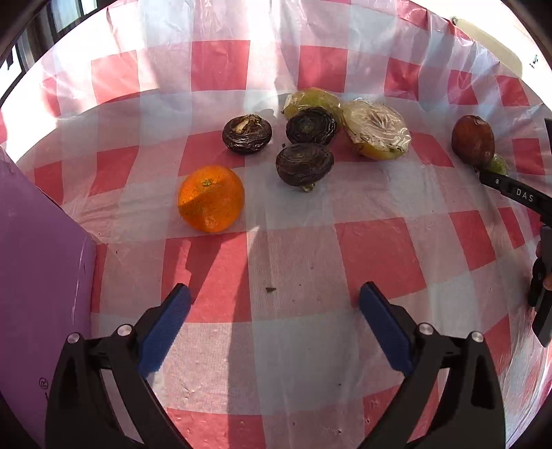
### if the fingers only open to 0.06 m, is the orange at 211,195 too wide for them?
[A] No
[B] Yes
[A] No

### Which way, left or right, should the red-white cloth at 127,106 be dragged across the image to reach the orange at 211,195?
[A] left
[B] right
[B] right

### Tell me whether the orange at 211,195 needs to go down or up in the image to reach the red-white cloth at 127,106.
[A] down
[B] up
[B] up

